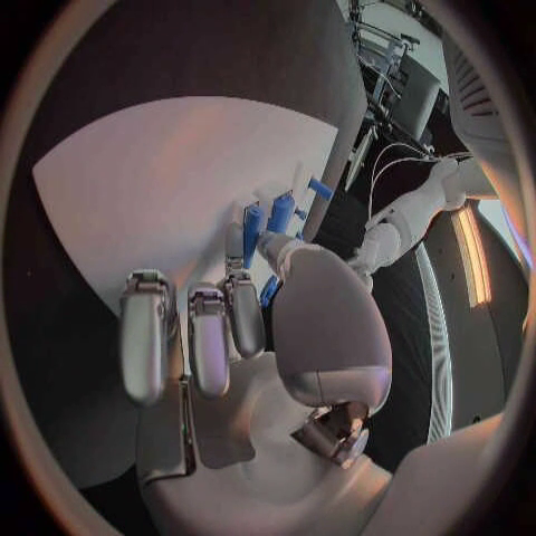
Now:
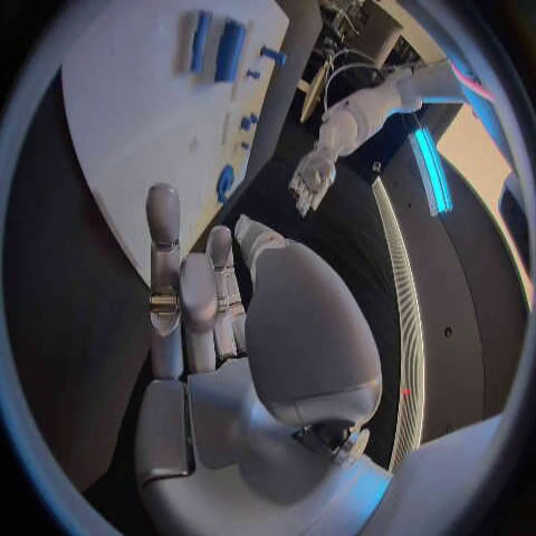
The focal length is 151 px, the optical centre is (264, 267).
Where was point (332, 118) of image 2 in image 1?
[375, 231]
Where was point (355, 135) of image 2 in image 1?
[398, 247]
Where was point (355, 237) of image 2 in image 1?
[394, 314]
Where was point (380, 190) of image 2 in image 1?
[423, 256]
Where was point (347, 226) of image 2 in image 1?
[387, 302]
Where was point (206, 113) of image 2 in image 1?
[253, 267]
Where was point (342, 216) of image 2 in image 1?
[382, 291]
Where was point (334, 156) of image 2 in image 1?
[373, 272]
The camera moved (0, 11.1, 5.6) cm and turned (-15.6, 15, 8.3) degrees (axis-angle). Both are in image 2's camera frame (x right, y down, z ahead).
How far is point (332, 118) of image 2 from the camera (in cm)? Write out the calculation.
Same point in image 1: (375, 231)
Lens distortion: too large to triangulate
Estimated depth ≈ 29.9 cm
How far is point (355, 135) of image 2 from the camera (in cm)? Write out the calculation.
Same point in image 1: (398, 247)
Lens distortion: too large to triangulate
Estimated depth ≈ 29.8 cm
